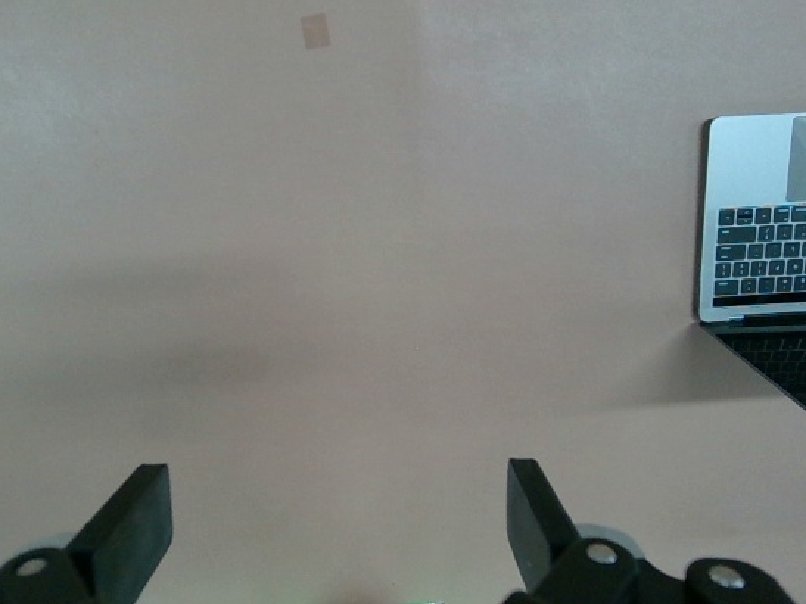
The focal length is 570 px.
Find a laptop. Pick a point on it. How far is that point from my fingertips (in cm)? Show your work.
Where the fingertips would meet: at (341, 472), depth ≈ 16.4 cm
Laptop: at (771, 276), depth ≈ 58.8 cm
Ahead = object depth − fingertip depth = 58.8 − 16.4 = 42.4 cm
Right of the fingertips ≈ 41.9 cm
Down from the fingertips ≈ -4.2 cm
Total distance = √(ahead² + right² + down²) = √(42.4² + 41.9² + (-4.2)²) = 59.8 cm
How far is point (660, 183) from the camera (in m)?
0.573
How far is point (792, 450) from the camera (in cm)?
63.1
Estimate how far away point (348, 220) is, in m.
0.576
